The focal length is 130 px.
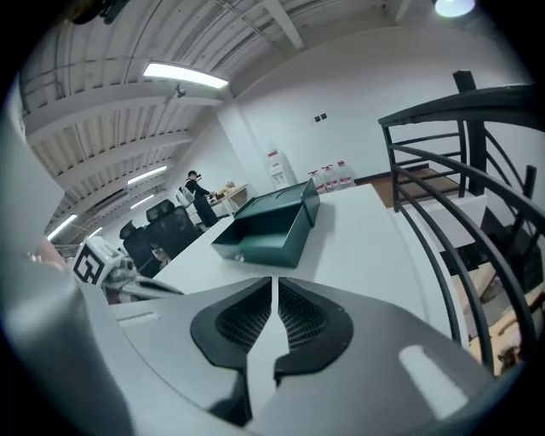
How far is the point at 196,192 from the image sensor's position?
6.953ft

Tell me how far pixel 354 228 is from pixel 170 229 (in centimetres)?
154.5

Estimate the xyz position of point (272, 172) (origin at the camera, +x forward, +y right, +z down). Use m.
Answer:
(2.230, -0.027, -0.783)

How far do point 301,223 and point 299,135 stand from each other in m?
2.39

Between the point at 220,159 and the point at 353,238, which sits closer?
the point at 353,238

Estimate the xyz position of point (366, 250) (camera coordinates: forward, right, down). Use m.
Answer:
(0.170, 0.144, 0.054)

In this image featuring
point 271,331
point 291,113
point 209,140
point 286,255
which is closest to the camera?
point 271,331

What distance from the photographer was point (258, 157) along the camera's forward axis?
248.7 cm

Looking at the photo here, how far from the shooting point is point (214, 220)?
232.9 centimetres

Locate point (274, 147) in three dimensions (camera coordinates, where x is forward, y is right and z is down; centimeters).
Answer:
(237.3, 2.1, -135.8)

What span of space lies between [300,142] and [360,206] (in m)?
2.31

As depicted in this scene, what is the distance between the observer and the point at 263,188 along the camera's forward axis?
2783 millimetres

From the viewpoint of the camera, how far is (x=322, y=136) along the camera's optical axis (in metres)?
1.95

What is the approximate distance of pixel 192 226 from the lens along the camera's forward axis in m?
1.29

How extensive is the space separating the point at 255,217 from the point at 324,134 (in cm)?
229.9

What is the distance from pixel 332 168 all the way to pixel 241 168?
2039 mm

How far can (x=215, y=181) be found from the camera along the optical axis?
348.7 cm

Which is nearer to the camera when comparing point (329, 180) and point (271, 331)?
point (271, 331)

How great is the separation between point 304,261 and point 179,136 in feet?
14.07

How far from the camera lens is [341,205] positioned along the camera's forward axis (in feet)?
1.03

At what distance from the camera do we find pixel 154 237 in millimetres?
1024

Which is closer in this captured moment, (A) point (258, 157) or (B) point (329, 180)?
(B) point (329, 180)

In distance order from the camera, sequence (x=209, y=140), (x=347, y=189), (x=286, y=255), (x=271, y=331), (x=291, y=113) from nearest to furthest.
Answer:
(x=271, y=331) < (x=286, y=255) < (x=347, y=189) < (x=291, y=113) < (x=209, y=140)
